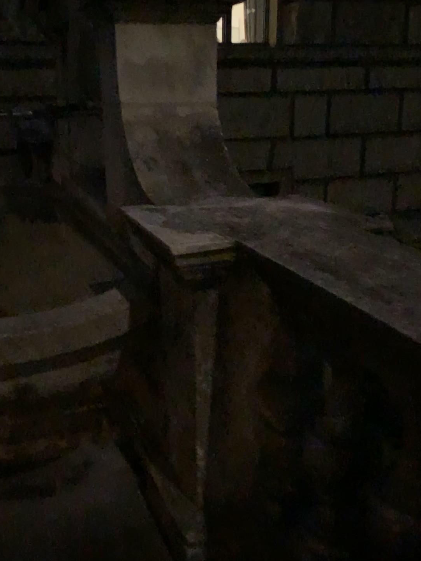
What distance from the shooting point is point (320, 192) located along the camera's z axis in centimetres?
215

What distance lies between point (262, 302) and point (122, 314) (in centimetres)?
43

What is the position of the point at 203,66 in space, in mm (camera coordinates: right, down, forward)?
(-25, -834, 2396)

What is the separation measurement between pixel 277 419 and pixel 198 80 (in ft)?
4.35

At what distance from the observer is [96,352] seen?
73.5 inches

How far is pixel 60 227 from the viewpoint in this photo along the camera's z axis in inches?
156

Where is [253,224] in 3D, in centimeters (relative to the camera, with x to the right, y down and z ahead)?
(12, -15, 171)

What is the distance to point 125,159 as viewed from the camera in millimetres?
2438

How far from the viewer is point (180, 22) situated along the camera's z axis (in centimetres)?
231

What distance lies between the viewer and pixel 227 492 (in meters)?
1.93

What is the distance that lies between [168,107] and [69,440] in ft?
4.58

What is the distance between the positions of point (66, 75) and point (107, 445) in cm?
206

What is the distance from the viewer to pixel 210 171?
2.29 m

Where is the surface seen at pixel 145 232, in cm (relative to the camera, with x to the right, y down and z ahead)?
(-19, -14, 178)

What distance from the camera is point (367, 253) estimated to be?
1430 mm

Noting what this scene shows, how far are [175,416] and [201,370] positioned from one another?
8.9 inches

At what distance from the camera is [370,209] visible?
6.29 feet
